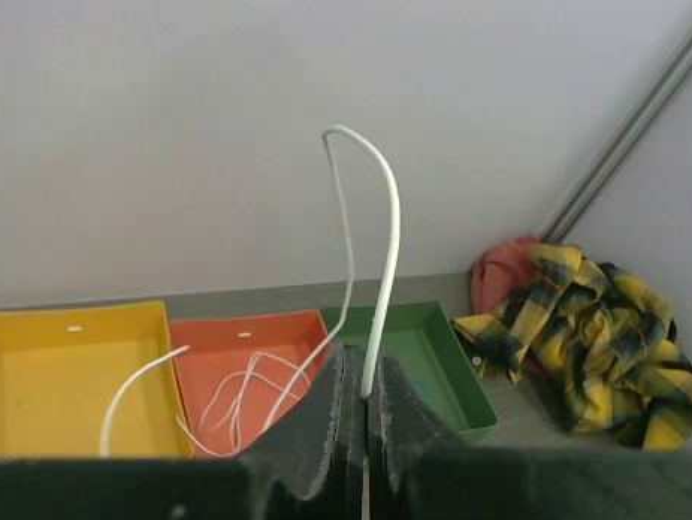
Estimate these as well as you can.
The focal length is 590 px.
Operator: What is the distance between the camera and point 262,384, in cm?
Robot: 70.7 centimeters.
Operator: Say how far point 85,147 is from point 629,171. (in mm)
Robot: 718 millimeters.
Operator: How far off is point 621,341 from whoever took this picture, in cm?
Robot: 72.5 centimeters.
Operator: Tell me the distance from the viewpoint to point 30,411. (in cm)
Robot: 60.4 centimeters.
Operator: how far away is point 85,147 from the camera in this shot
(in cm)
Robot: 57.0 centimeters.
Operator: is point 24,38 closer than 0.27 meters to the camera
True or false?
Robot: False.
